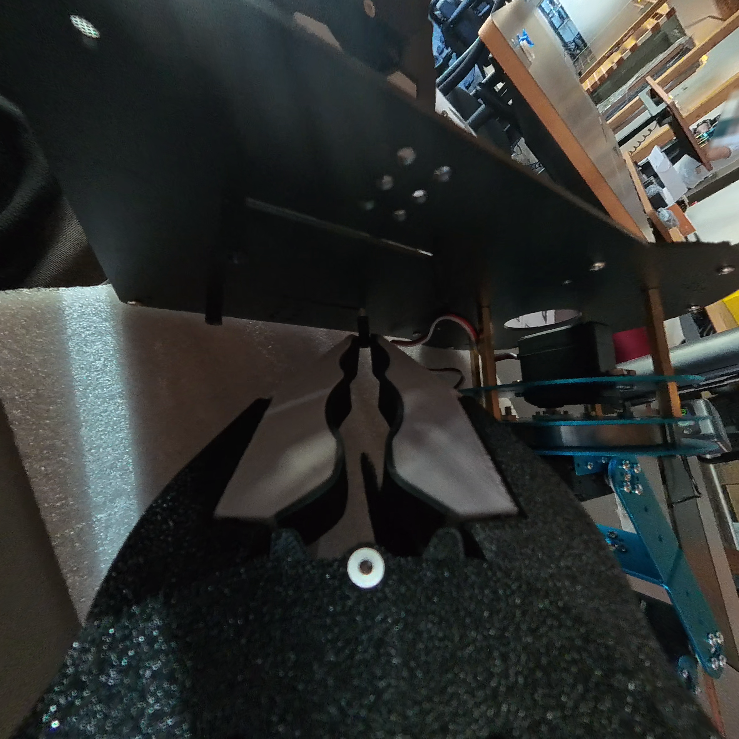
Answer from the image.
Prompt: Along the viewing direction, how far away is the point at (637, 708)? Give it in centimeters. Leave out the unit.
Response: 3.8

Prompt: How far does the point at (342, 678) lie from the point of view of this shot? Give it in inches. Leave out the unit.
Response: 1.6

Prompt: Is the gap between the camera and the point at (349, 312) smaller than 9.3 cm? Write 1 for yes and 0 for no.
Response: 0

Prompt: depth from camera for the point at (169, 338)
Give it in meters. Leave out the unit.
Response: 0.139

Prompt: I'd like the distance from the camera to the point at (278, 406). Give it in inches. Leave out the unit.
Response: 3.6

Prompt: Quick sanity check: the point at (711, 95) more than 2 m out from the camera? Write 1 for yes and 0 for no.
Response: 1

